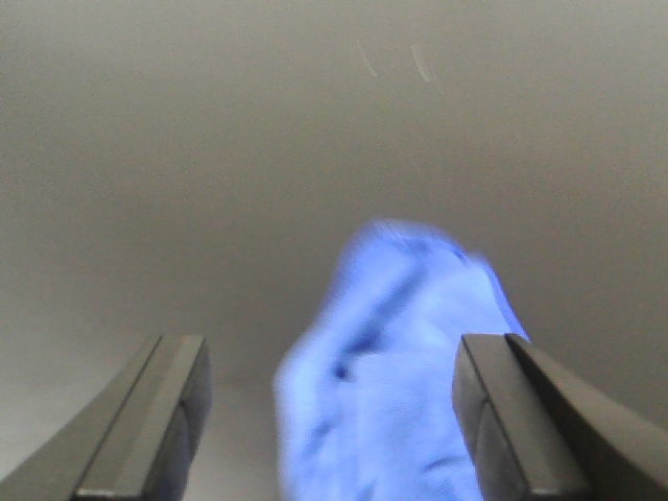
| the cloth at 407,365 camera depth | 0.270 metres. |
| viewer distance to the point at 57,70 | 0.398 metres. |
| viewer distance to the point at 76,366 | 0.308 metres. |
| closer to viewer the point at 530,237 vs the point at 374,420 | The point at 374,420. |
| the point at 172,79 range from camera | 0.385 metres. |
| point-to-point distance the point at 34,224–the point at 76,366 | 0.103 metres. |
